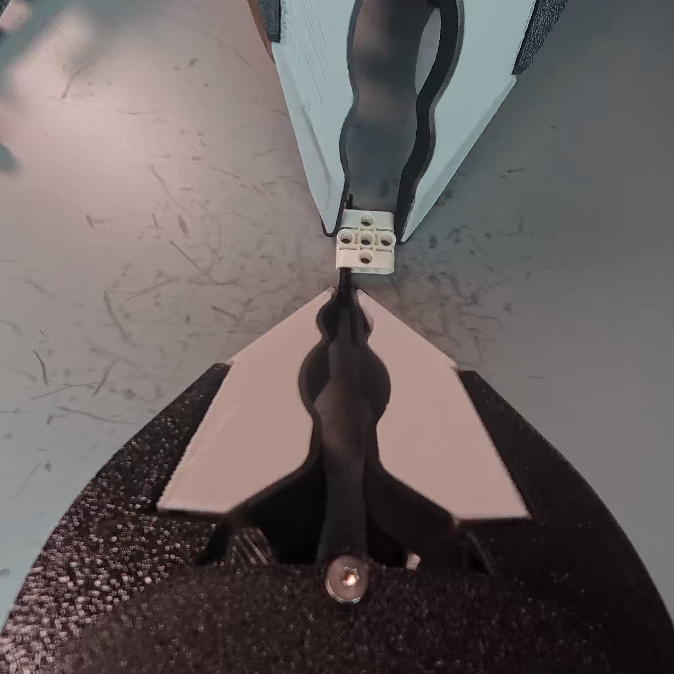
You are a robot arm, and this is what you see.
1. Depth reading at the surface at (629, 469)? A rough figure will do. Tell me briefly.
Somewhere near 14 centimetres.
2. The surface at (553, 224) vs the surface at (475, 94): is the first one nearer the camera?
Nope
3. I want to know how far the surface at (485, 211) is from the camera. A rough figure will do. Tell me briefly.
Roughly 16 centimetres.
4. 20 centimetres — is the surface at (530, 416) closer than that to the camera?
Yep
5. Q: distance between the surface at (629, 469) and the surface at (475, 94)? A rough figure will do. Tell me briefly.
Around 15 centimetres, point to point.
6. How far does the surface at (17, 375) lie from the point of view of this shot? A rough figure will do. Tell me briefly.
Roughly 15 centimetres.
